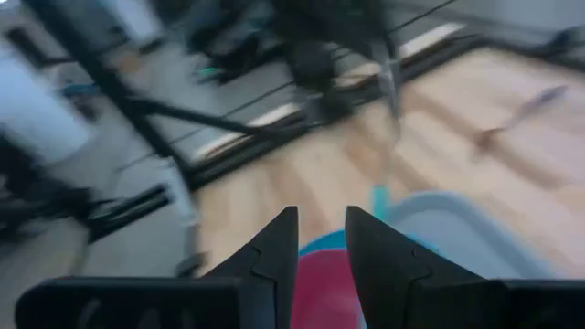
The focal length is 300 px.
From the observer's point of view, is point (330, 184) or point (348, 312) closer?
point (348, 312)

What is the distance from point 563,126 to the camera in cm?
43.2

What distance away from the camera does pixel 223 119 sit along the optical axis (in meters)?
0.628

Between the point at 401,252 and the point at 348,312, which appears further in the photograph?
the point at 348,312

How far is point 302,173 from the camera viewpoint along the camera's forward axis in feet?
1.930

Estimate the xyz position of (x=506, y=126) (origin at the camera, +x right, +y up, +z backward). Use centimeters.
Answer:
(34.5, 6.4, -47.3)

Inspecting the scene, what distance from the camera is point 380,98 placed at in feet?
2.206

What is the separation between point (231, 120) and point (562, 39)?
646 mm

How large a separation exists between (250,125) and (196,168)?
176 millimetres

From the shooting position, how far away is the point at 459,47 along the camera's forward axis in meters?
0.684

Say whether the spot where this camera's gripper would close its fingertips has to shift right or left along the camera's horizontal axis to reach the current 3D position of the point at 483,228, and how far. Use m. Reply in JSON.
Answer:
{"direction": "right", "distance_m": 0.221}

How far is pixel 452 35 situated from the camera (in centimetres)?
73.7

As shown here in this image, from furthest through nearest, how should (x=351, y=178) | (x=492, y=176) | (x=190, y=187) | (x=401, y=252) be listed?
(x=190, y=187) → (x=351, y=178) → (x=492, y=176) → (x=401, y=252)

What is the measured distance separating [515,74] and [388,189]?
1.147ft

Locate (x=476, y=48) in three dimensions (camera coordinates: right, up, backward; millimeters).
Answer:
(417, 267, -666)

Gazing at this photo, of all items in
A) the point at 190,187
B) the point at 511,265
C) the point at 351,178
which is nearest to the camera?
the point at 511,265

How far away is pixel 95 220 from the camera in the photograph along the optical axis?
25.88 inches

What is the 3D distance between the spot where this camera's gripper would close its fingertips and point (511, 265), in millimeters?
328

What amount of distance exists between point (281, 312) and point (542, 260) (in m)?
0.383

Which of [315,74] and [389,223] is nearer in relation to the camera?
[389,223]

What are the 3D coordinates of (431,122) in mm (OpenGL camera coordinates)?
(257, 81, -547)

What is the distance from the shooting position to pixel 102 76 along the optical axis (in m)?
0.523

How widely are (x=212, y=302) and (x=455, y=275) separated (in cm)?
4.9

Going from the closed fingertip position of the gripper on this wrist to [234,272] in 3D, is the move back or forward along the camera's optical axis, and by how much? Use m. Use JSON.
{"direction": "back", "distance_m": 0.050}

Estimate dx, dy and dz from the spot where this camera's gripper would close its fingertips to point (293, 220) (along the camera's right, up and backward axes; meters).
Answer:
(-0.010, 0.002, 0.018)

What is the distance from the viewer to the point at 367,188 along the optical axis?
49.2 cm

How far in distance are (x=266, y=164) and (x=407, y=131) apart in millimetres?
300
